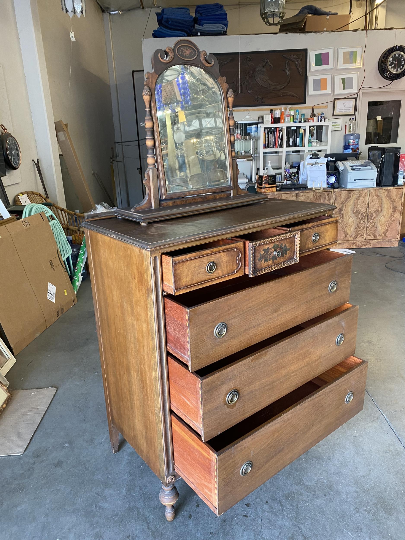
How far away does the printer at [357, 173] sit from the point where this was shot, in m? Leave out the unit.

4.71

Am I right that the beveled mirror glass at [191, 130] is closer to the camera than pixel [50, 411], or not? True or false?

true

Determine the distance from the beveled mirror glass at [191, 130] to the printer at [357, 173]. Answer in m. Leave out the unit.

2.86

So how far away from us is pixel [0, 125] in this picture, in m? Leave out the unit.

3.88

